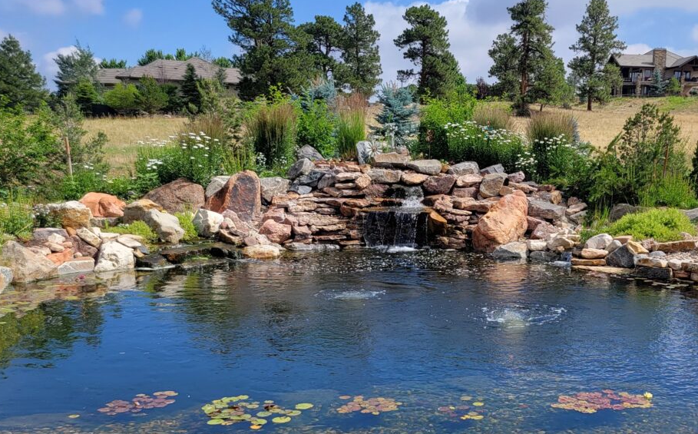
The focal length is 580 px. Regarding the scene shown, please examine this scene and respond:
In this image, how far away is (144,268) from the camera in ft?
30.7

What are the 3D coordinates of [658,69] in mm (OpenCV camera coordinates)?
(32342, -15408, 61753)

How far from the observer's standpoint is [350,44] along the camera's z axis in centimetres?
3695

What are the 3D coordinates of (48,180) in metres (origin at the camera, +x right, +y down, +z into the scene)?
(-6.31, -0.76, 12.03)

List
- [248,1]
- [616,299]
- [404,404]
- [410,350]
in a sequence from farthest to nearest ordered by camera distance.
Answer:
[248,1], [616,299], [410,350], [404,404]

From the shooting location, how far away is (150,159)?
514 inches

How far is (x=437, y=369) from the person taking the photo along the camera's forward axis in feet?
16.4

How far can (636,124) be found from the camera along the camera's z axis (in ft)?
37.6

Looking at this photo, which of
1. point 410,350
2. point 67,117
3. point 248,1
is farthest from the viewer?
point 248,1

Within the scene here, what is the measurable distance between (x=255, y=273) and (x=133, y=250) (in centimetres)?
225

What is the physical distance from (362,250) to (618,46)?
37481 millimetres

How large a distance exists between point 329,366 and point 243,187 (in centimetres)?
736

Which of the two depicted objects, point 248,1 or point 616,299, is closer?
point 616,299

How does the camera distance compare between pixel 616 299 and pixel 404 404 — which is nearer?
pixel 404 404

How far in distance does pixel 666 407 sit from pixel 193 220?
8.84 metres

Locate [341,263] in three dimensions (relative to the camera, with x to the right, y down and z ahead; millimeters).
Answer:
(-132, 794, 9808)

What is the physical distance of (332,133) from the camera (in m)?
15.7

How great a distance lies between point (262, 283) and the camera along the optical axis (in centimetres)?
831

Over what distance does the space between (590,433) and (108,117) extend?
3172 centimetres

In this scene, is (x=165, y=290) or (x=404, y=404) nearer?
(x=404, y=404)

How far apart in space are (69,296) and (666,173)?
416 inches

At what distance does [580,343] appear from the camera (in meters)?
5.67

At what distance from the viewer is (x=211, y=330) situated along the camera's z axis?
241 inches
